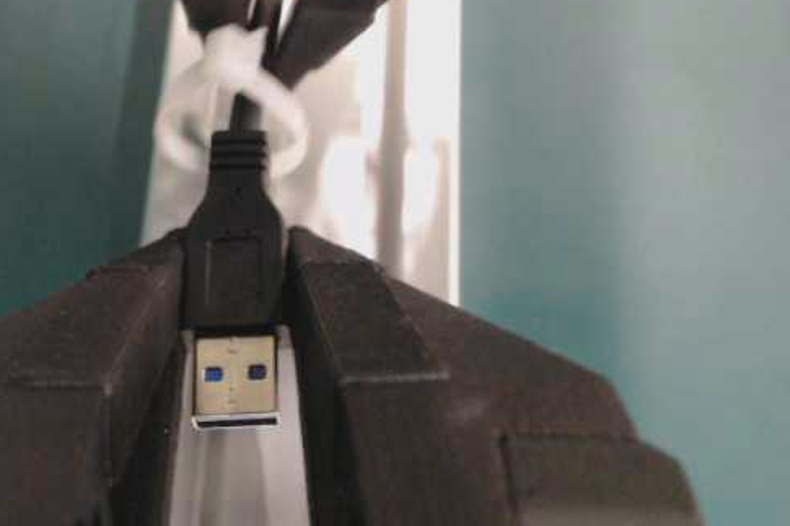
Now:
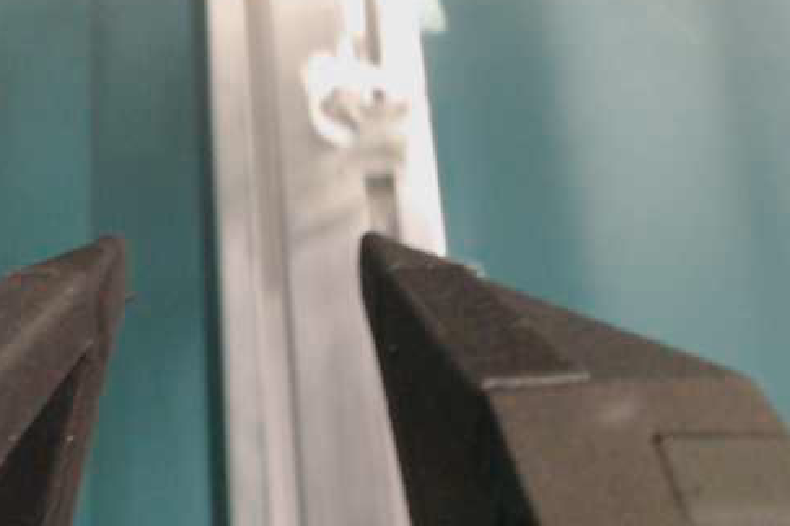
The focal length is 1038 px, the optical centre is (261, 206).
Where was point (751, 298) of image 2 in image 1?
out of view
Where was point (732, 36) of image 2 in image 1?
out of view
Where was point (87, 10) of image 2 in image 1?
out of view
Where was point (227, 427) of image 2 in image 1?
out of view
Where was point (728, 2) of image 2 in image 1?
out of view
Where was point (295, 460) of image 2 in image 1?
out of view
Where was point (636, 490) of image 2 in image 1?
on the gripper
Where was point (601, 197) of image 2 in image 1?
out of view
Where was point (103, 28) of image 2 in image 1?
out of view
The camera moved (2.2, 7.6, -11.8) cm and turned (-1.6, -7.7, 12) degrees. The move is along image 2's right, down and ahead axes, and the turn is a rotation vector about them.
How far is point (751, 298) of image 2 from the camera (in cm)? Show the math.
Match in image 1: out of view, so can't triangulate
Estimated depth ≈ 28.0 cm
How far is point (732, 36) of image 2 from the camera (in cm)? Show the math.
Match in image 1: out of view, so can't triangulate
Estimated depth ≈ 30.7 cm
